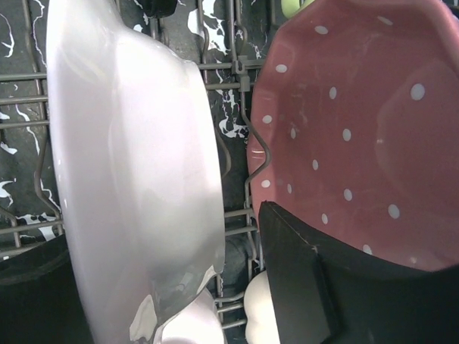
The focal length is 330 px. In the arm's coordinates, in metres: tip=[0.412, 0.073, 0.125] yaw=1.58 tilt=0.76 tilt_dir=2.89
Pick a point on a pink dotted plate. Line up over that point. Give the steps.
Pink dotted plate: at (385, 109)
Spot straight below the gripper: (194, 207)
Gap right in the image ~ 0.077 m
Gap up in the image ~ 0.043 m
Image right, in the arm's axes = (cos(yaw), sin(yaw)) = (cos(1.58), sin(1.58)) = (-0.009, 1.000)
Image up, in the arm's axes = (-sin(yaw), cos(yaw)) = (-1.000, -0.009)
Move = gap right * image right + gap up * image up = 0.077 * (-0.009, 1.000) + 0.043 * (-1.000, -0.009) = (-0.044, 0.077) m
New position = tip + move = (0.412, 0.073) + (-0.044, 0.077) = (0.368, 0.150) m
Distance to move = sqrt((-0.044)**2 + 0.077**2) = 0.089 m
Lined up before the move (within 0.02 m)? 0.089 >= 0.02, so no
